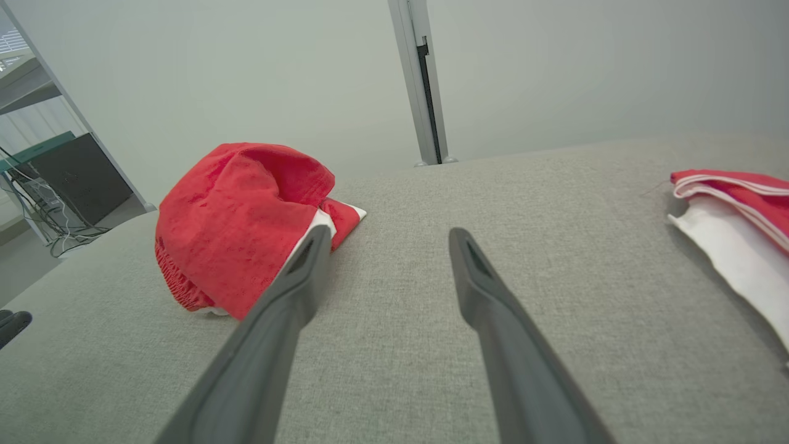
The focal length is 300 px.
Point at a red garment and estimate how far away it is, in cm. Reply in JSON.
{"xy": [239, 207], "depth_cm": 21.4}
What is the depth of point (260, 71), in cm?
67.6
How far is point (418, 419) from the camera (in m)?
0.158
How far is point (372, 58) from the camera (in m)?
0.623
